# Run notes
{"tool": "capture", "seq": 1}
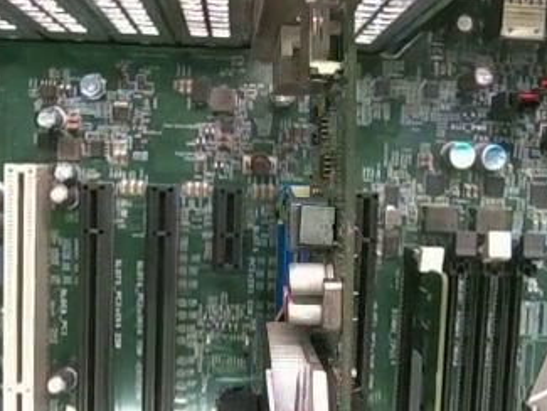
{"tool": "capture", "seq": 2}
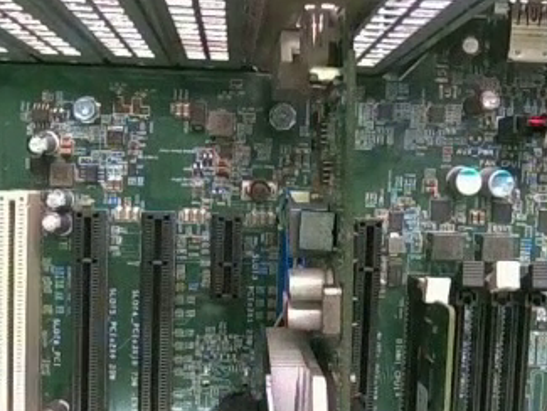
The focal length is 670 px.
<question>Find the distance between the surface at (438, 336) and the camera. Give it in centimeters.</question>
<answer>18.1cm</answer>
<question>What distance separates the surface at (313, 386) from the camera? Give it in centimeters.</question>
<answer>12.5cm</answer>
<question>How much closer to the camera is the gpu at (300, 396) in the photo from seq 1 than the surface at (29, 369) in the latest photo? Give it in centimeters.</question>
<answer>6.5cm</answer>
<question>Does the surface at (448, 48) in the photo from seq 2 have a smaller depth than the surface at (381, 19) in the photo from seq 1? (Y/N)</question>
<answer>N</answer>
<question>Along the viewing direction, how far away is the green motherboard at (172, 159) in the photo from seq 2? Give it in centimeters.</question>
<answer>19.9cm</answer>
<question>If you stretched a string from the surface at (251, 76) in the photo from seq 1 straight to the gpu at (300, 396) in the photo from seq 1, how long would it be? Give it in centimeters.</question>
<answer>11.2cm</answer>
